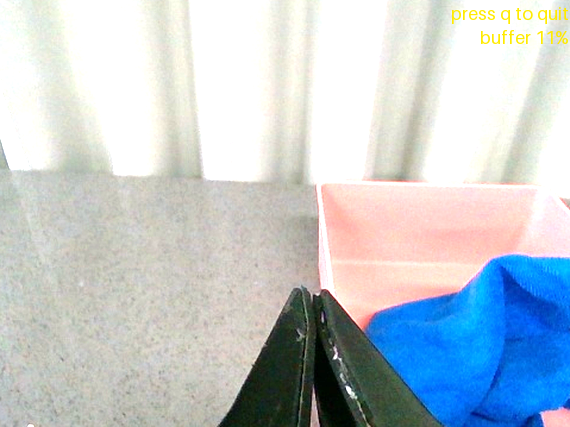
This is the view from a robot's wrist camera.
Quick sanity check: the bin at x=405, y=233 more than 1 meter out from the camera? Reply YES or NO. NO
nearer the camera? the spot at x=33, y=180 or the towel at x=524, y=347 towel at x=524, y=347
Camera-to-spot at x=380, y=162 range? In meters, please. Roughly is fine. 0.71
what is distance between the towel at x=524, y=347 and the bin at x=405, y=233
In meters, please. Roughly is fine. 0.18
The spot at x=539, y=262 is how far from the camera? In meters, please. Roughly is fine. 0.37
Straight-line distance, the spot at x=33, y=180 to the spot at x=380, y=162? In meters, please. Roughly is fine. 0.51
